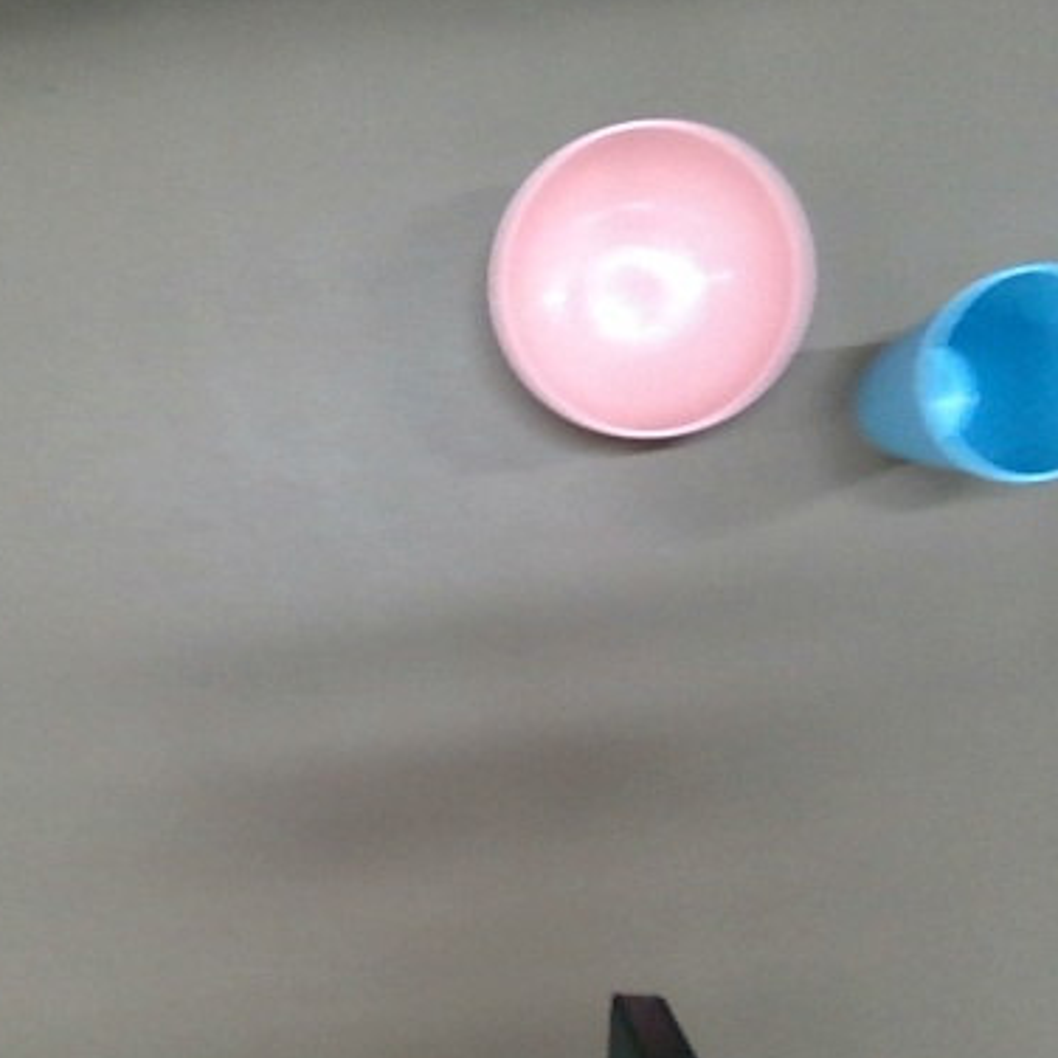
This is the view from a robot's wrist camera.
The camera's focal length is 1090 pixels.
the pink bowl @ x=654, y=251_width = 14.0 cm.
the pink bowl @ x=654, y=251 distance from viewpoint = 50.8 cm.
